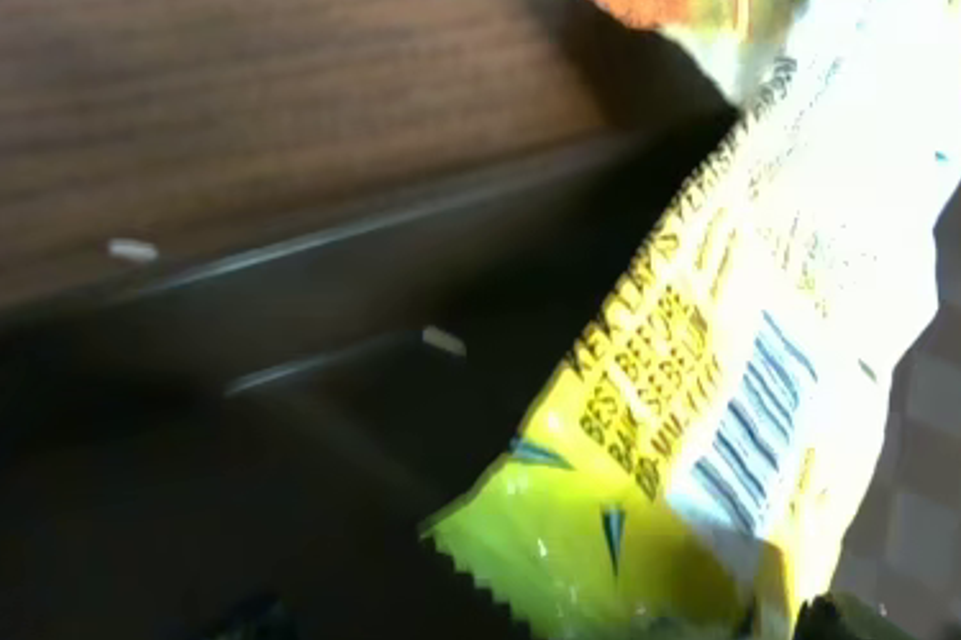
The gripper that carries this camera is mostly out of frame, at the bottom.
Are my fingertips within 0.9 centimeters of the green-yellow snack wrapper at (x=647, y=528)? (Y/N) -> N
